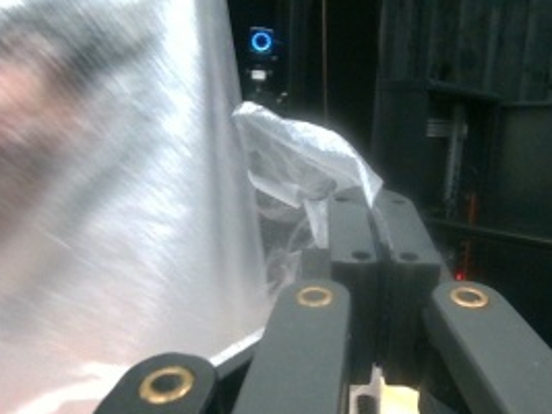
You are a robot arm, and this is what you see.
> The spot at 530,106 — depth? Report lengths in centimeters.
The spot at 530,106 sits 175 centimeters from the camera.
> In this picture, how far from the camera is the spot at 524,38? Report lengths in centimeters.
The camera sees the spot at 524,38 at a depth of 180 centimeters.
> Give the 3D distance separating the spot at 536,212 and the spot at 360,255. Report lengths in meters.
The real-world distance between the spot at 536,212 and the spot at 360,255 is approximately 2.01 meters.
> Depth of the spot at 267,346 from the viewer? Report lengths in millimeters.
The spot at 267,346 sits 61 millimeters from the camera.
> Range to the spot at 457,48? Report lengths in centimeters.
In camera coordinates, the spot at 457,48 has a depth of 202 centimeters.
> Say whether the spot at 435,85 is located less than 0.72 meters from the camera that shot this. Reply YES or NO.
NO.
